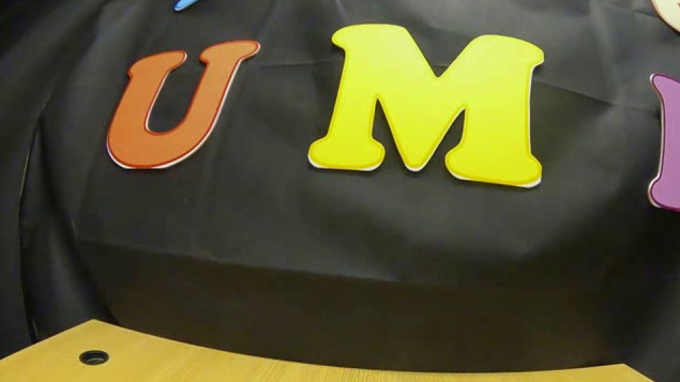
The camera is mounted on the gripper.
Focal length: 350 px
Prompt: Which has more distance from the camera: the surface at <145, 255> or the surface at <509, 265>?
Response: surface at <145, 255>

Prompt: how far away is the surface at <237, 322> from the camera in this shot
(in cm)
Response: 46.0

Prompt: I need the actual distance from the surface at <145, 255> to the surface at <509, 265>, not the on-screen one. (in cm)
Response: 56.3

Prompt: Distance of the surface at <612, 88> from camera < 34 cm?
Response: no

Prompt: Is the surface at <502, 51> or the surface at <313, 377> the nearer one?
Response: surface at <313, 377>

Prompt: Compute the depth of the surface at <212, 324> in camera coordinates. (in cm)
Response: 46.5

